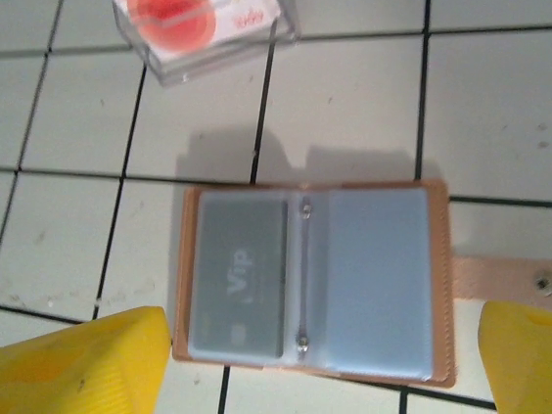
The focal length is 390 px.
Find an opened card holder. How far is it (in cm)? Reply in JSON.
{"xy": [377, 277], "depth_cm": 20.3}
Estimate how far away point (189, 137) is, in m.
0.262
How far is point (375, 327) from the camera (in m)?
0.197
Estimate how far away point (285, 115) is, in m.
0.246
